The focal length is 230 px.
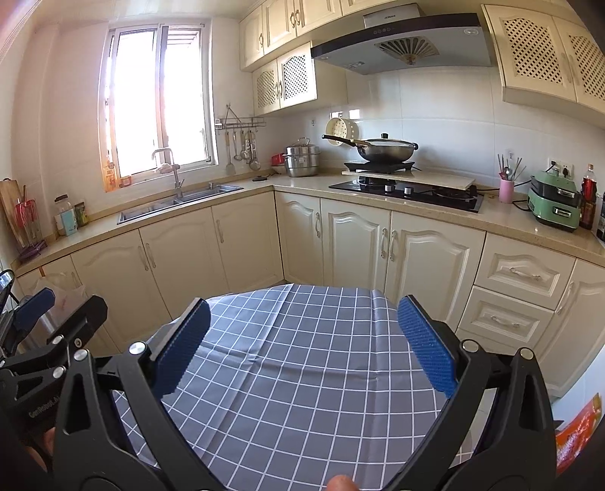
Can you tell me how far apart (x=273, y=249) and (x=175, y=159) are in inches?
42.27

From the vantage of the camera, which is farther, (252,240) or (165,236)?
(252,240)

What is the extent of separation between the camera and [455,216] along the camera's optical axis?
2.314 feet

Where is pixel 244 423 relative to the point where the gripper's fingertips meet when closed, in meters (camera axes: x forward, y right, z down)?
(0.099, -0.080, 0.219)

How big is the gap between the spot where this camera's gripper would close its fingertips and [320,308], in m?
0.352

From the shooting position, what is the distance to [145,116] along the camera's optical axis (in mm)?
1310

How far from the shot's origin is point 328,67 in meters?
1.303

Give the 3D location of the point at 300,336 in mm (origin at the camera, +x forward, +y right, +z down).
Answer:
(391, -7, 185)

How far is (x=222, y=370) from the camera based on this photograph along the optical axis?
317 millimetres

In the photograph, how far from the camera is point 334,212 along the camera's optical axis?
115.8 centimetres

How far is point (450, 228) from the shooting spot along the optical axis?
734 mm

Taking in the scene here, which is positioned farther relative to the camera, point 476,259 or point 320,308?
point 476,259

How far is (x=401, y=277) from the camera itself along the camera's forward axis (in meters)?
0.964

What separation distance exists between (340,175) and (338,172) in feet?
0.431

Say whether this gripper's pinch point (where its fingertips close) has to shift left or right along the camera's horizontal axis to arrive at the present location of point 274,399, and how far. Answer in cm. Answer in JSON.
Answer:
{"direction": "left", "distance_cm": 4.3}

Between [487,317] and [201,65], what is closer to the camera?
[487,317]

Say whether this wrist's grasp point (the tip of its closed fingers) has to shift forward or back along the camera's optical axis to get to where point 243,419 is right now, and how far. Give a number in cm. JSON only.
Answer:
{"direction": "forward", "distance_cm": 10.6}

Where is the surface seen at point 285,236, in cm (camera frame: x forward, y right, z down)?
(154.0, -12.1, 2.2)

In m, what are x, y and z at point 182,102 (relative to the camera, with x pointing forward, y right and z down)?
(1.491, -0.981, -1.056)

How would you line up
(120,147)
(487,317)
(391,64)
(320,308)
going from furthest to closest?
(120,147) → (391,64) → (487,317) → (320,308)

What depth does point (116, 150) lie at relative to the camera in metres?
1.212

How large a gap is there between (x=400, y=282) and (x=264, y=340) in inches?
30.68

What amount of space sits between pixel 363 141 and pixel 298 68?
0.809 m

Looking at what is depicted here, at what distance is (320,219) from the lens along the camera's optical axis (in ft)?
4.095

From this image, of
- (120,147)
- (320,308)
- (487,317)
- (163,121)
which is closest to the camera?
(320,308)

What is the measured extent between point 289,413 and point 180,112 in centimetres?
200.5

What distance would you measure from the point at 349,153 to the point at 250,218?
2.788 ft
